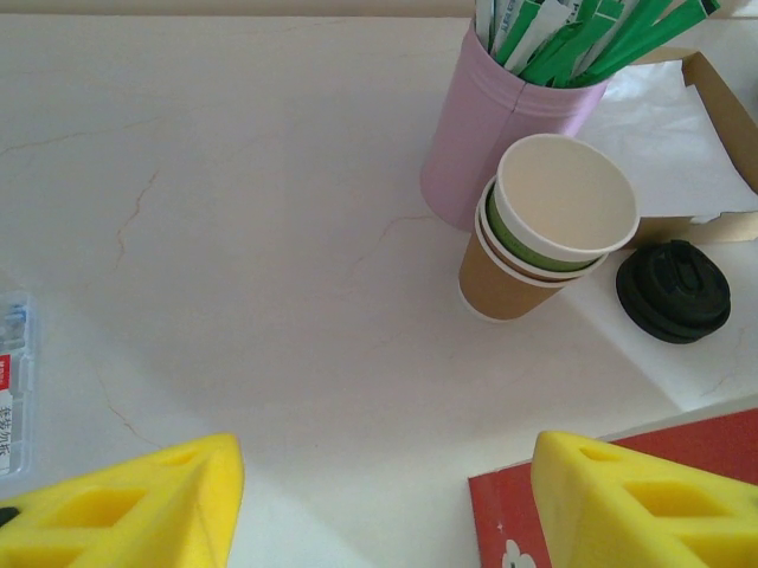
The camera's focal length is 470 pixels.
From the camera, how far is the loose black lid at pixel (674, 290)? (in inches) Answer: 14.7in
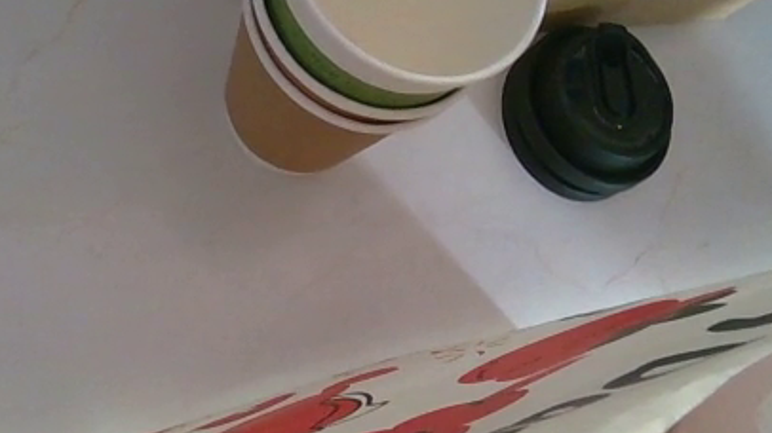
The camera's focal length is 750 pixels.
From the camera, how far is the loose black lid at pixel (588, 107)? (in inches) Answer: 14.1in
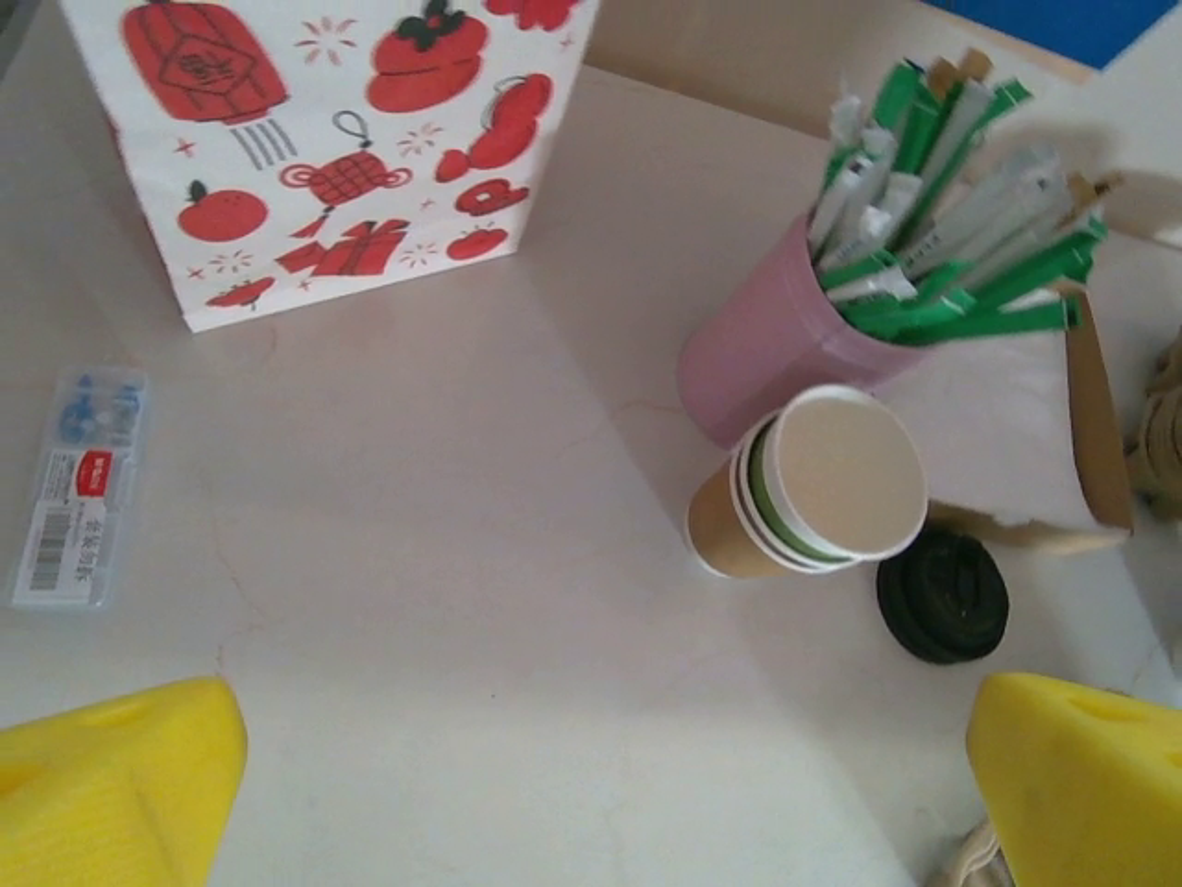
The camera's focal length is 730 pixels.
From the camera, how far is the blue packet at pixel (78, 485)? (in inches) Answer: 13.8in
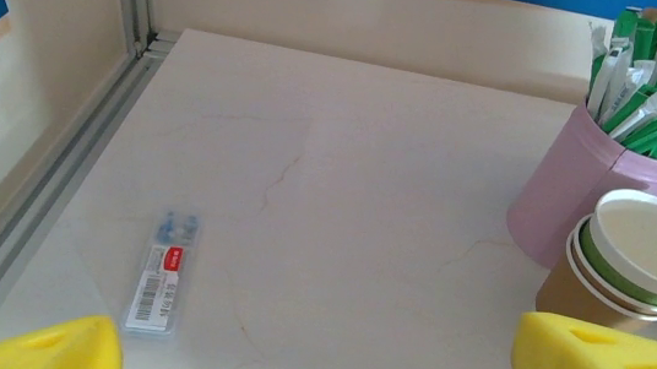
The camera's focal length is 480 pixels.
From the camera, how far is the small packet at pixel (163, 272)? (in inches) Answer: 15.6in
